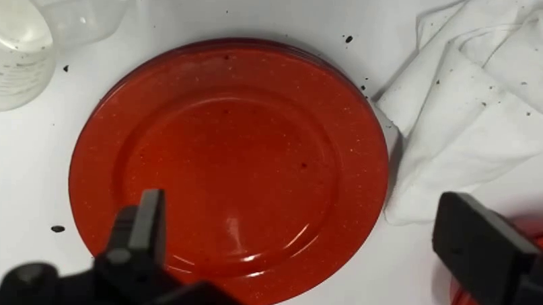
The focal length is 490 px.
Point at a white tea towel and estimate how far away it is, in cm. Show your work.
Position in the image: (488, 101)
Edges: (426, 16), (508, 169)
Span in pixels = √((508 - 426)² + (169 - 16)²) = 174 px
Real span ≈ 14.0 cm
Depth = focal length · real span / span in pixels = 490 · 14.0 / 174 = 39.4 cm
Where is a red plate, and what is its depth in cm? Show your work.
Position in the image: (236, 125)
Edges: (90, 116), (378, 213)
Span in pixels = √((378 - 90)² + (213 - 116)²) = 304 px
Real span ≈ 25.1 cm
Depth = focal length · real span / span in pixels = 490 · 25.1 / 304 = 40.5 cm
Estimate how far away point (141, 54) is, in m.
0.373
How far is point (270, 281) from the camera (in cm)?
45.9
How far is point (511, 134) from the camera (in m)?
0.369
